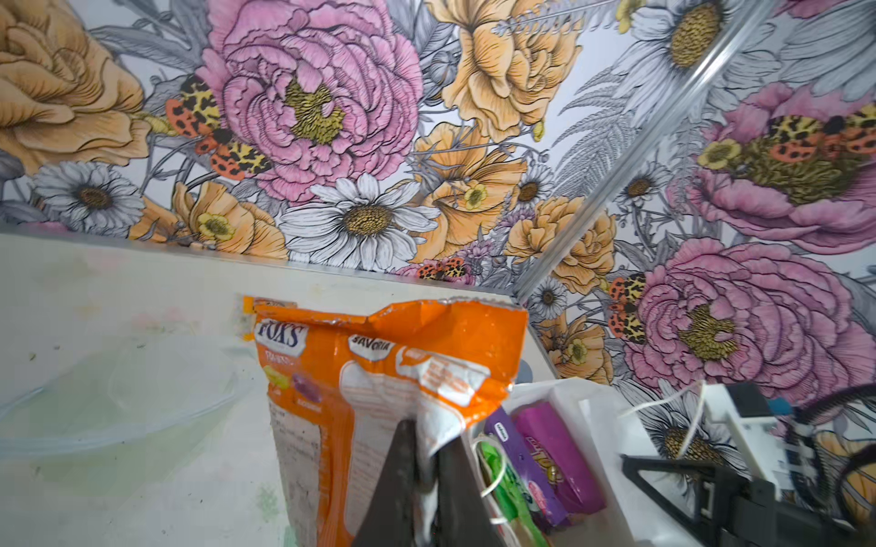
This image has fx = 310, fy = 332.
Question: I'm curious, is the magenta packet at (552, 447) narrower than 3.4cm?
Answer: No

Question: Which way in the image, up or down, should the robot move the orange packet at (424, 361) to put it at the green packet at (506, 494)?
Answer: Down

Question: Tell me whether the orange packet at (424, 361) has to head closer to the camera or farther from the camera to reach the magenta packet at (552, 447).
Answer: Farther

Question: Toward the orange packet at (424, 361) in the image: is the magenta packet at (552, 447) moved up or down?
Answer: Up

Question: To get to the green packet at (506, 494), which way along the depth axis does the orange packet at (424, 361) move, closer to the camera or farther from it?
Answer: Farther

